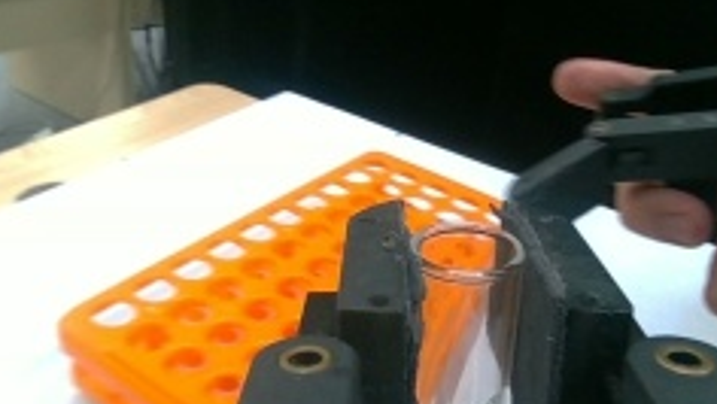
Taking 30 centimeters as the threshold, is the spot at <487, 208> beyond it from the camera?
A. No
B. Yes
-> B
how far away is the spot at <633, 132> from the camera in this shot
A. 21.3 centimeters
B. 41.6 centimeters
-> A
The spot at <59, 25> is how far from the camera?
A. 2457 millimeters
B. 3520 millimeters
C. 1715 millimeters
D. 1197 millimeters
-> C
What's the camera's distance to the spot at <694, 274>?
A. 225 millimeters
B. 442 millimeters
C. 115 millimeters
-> B
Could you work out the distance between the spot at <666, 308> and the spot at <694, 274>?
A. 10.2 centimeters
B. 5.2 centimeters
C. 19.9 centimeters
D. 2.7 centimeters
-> B
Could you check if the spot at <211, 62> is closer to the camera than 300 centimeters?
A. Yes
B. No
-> A
